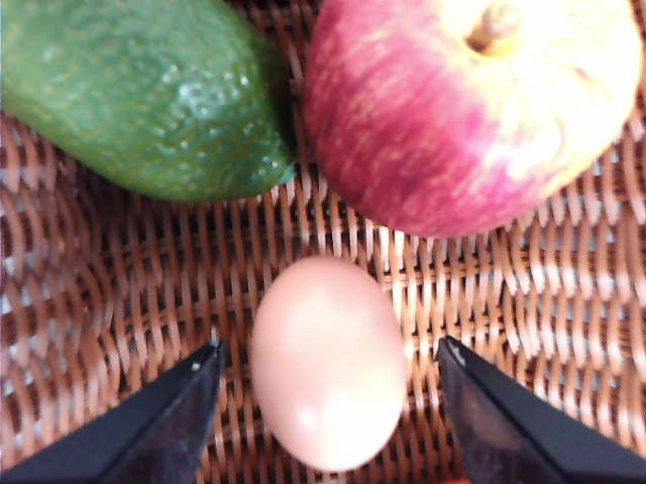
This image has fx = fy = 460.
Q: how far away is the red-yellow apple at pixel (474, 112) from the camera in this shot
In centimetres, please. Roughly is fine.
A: 8 cm
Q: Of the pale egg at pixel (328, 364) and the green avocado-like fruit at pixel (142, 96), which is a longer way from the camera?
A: the pale egg
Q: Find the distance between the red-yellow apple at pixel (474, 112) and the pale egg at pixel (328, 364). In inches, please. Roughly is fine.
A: 3 in
